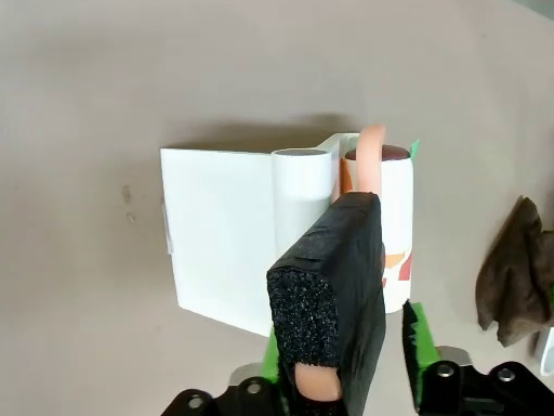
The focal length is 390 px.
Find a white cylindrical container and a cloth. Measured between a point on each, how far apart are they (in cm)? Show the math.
White cylindrical container: at (303, 170), depth ≈ 15.6 cm
Cloth: at (529, 259), depth ≈ 35.1 cm
Offset in the image plane ≈ 21.5 cm
Depth offset = 35.1 - 15.6 = 19.5 cm
Straight-line distance = √(offset in the image plane² + depth offset²) = √(21.5² + 19.5²) = 29.0 cm
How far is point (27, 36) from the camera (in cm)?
15.1
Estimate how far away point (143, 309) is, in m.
0.23
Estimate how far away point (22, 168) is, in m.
0.17
